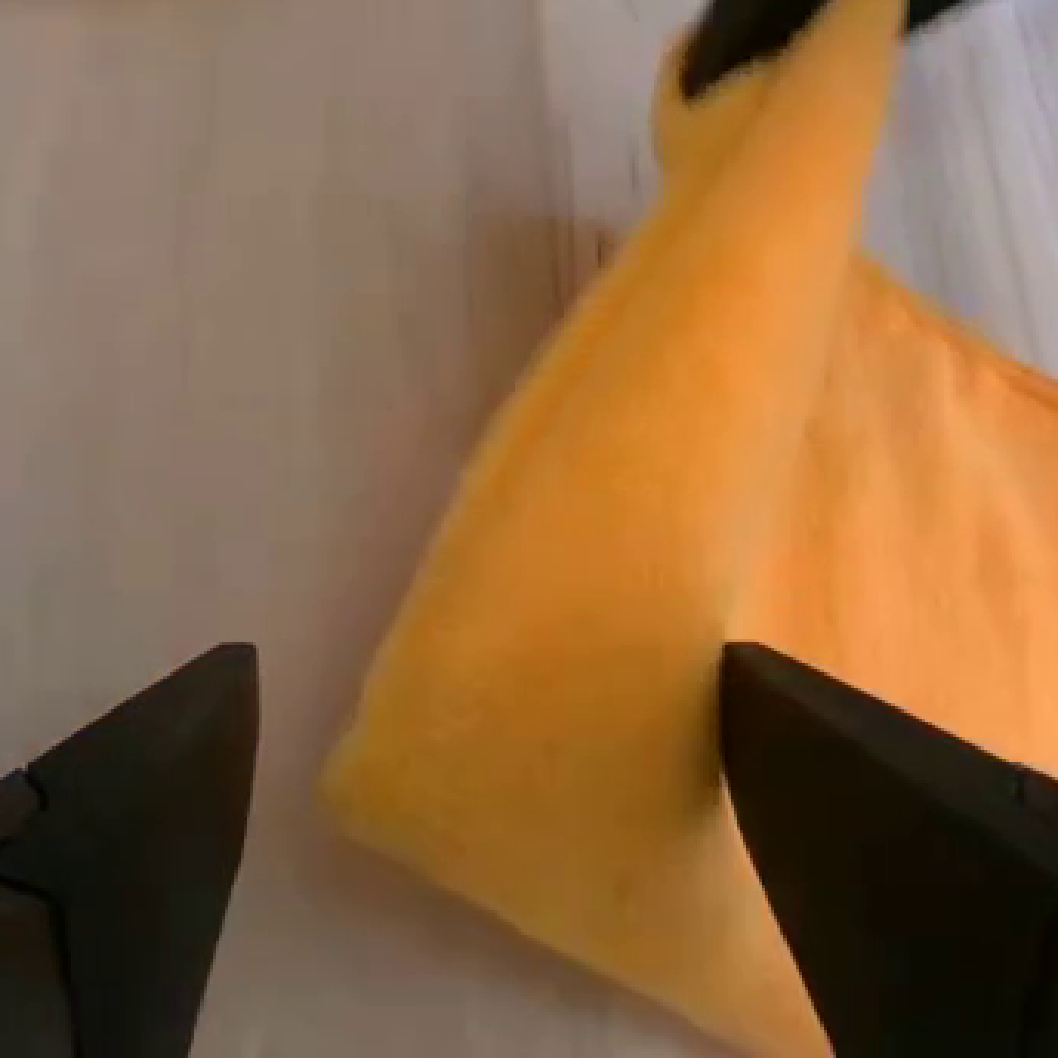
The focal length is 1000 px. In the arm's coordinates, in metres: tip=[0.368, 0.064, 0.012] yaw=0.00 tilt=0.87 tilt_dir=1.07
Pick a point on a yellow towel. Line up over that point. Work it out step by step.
Yellow towel: at (735, 439)
Going straight down, the gripper lands at: (507, 677)
Error right in the picture: about 0.022 m
Error up in the picture: about 0.027 m
Picture right, in the arm's axes = (cos(yaw), sin(yaw)) = (cos(0.00), sin(0.00)) = (1.000, 0.000)
Picture up, in the arm's axes = (-sin(yaw), cos(yaw)) = (0.000, 1.000)
Move = error right * picture right + error up * picture up = 0.022 * (1.000, 0.000) + 0.027 * (0.000, 1.000) = (0.022, 0.027) m
Goal = tip + move = (0.368, 0.064) + (0.022, 0.027) = (0.390, 0.091) m
Length of the move = sqrt(0.022^2 + 0.027^2) = 0.035 m
Lined up to begin with (within 0.02 m)? 0.035 >= 0.02, so no
